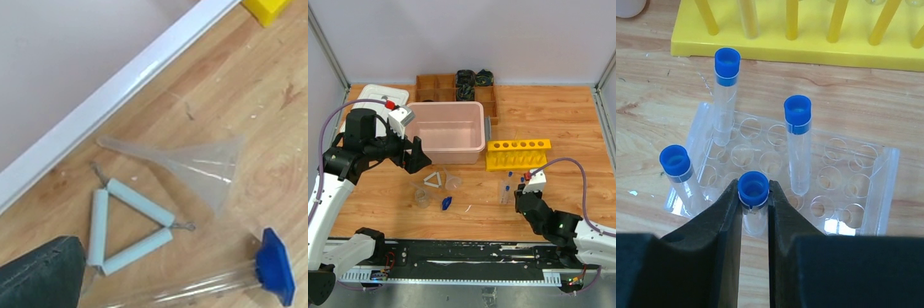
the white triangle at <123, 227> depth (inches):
15.5
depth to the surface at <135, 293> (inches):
15.1
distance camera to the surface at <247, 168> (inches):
16.3
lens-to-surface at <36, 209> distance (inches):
15.4
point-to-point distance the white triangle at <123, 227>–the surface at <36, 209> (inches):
2.5
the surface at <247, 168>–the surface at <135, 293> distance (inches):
5.0
